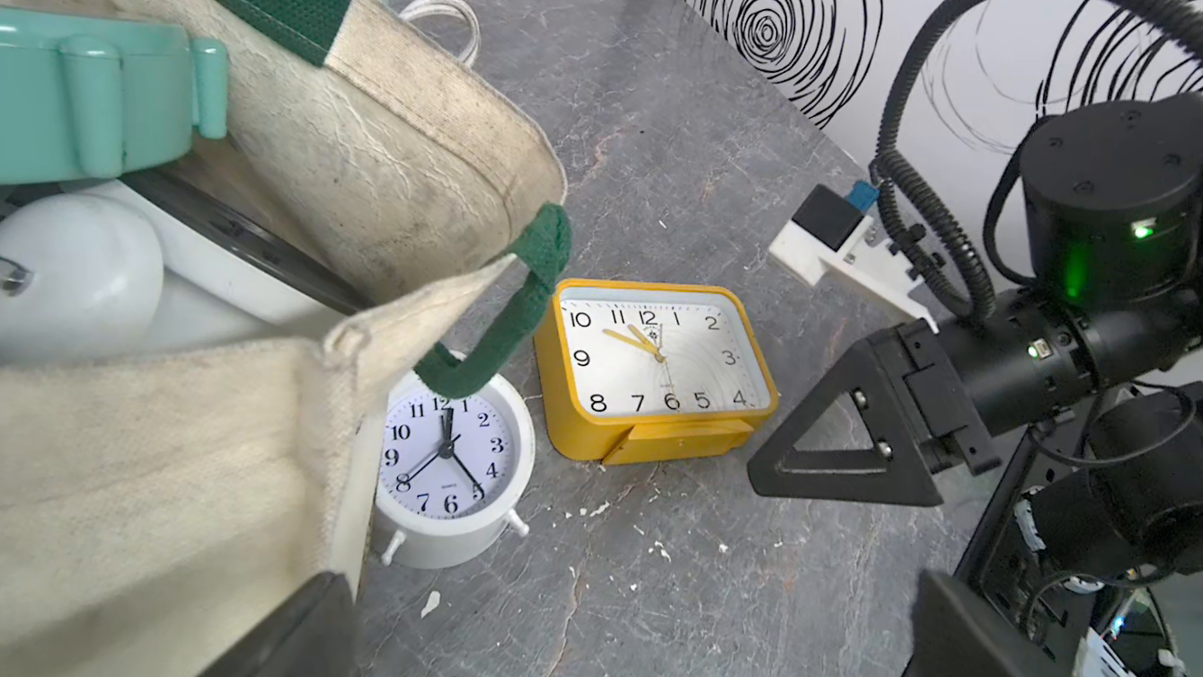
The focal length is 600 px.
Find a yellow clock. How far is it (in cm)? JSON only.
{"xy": [654, 374], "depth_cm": 38.5}
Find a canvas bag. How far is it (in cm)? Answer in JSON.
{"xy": [43, 535], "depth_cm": 9.7}
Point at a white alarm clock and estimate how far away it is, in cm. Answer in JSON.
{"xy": [456, 445], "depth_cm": 30.4}
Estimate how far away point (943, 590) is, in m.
0.086
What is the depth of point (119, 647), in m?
0.111
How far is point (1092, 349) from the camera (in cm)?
26.2
